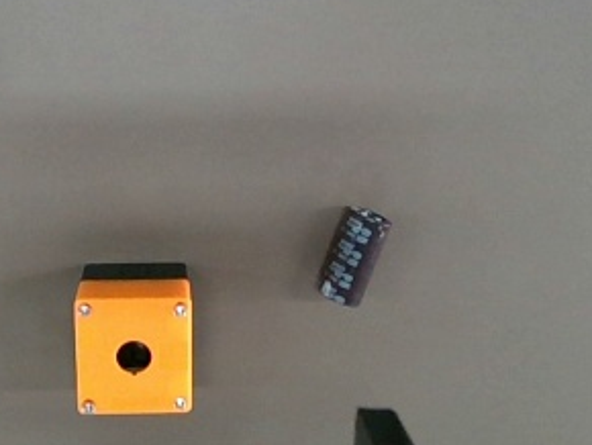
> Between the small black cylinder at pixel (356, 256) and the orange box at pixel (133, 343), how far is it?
about 15.7 cm
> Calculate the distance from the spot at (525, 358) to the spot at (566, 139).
about 16.3 cm
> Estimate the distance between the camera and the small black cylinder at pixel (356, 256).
about 53.9 cm
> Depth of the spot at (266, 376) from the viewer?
about 58.5 cm
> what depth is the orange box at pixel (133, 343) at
about 50.7 cm
